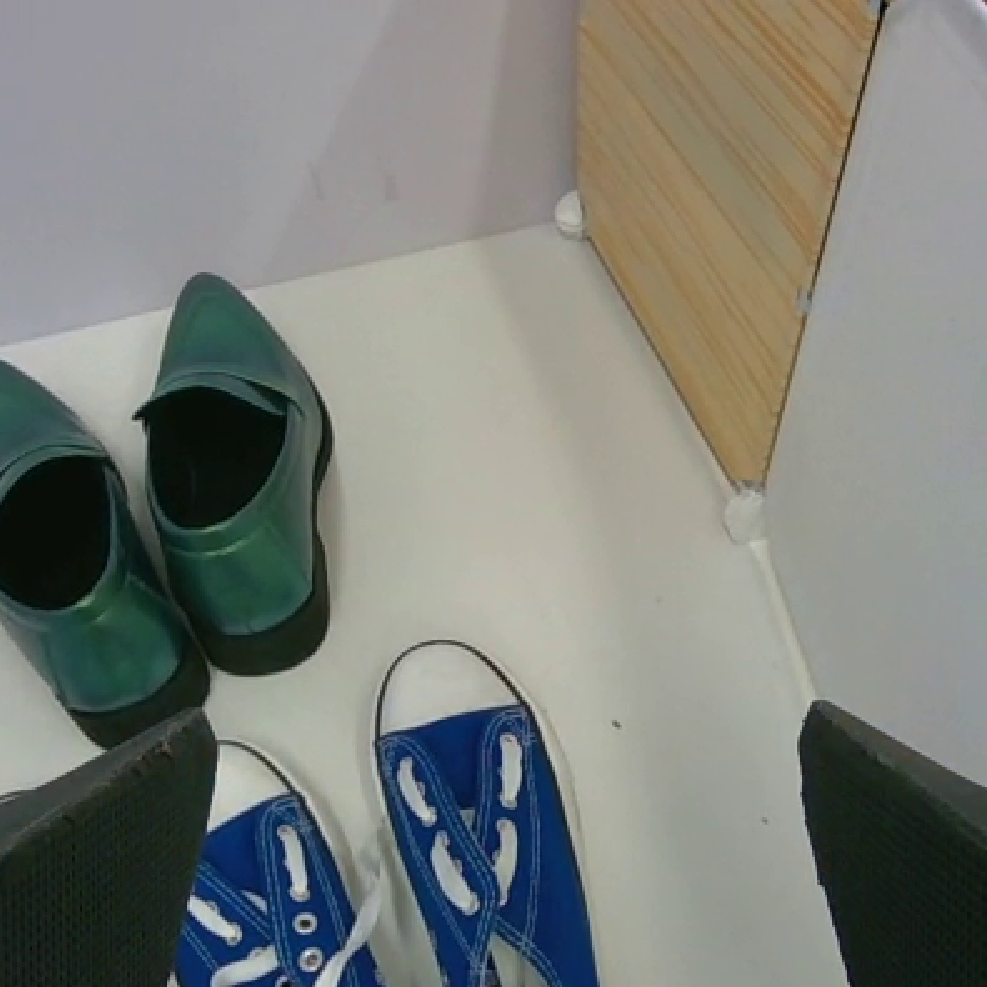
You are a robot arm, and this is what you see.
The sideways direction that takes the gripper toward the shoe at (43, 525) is left.
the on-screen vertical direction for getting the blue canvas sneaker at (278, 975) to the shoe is up
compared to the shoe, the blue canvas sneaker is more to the right in this shot.
